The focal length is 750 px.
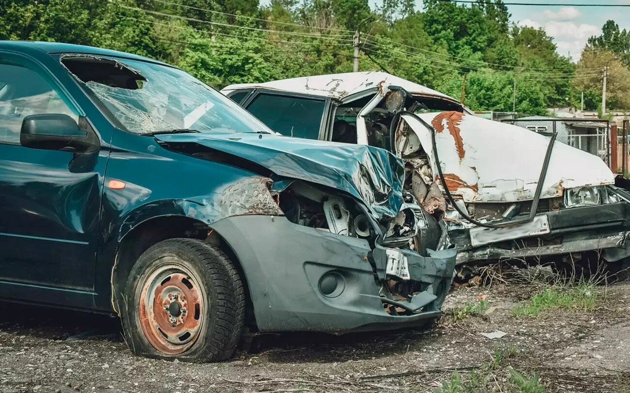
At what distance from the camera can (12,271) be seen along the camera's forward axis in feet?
14.4

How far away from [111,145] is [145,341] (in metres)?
1.10

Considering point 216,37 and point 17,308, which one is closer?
point 17,308

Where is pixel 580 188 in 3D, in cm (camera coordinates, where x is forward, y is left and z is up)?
(630, -224, 7)

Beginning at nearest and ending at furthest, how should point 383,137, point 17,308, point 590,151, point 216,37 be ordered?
1. point 17,308
2. point 383,137
3. point 590,151
4. point 216,37

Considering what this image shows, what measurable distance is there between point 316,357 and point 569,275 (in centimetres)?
364

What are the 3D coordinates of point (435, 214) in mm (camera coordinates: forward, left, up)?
(6047, -973, -143)

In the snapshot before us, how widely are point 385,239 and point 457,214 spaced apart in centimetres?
219

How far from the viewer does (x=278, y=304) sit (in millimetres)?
3867

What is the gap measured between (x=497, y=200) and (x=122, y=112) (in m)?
3.37

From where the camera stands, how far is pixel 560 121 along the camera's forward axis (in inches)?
615

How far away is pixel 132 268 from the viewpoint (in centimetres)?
414

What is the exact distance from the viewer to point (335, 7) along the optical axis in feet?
233

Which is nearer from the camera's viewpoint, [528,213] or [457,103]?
[528,213]

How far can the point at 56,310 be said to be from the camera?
5.46 meters

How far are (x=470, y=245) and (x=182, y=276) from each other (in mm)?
3045

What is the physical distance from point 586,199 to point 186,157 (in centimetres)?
379

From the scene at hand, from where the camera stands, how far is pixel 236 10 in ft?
216

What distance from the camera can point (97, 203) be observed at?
13.5 feet

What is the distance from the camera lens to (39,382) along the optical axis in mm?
3705

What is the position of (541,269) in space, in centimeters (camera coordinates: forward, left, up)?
(665, -201, -65)

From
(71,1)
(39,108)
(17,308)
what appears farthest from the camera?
(71,1)

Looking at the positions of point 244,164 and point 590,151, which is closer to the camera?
point 244,164
